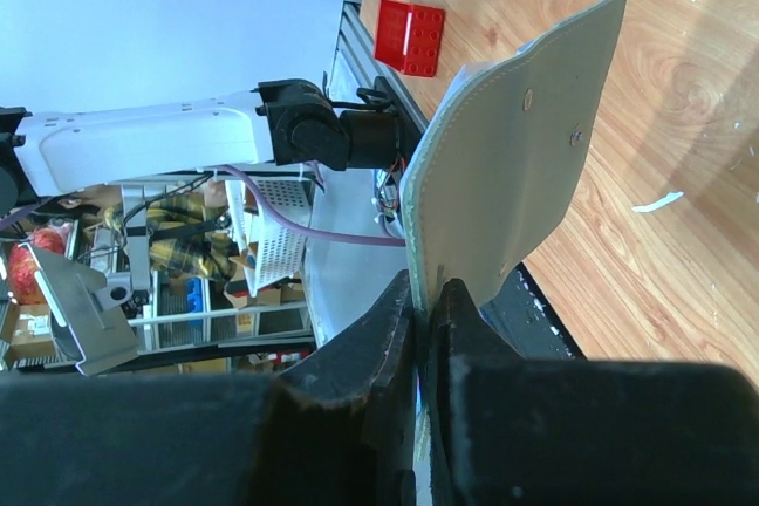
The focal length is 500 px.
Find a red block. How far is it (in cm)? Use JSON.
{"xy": [410, 22], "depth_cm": 46.0}
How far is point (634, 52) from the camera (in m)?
0.28
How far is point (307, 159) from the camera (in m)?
0.50
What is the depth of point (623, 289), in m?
0.29
